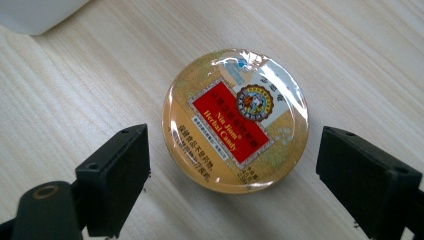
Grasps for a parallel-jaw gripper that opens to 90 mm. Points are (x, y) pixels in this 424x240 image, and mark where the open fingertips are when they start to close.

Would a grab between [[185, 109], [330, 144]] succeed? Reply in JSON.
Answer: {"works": false, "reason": "finger_hits_object"}

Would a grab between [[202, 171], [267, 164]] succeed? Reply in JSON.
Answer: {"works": false, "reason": "too_narrow"}

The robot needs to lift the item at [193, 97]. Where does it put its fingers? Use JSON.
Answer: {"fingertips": [[175, 67], [290, 182]]}

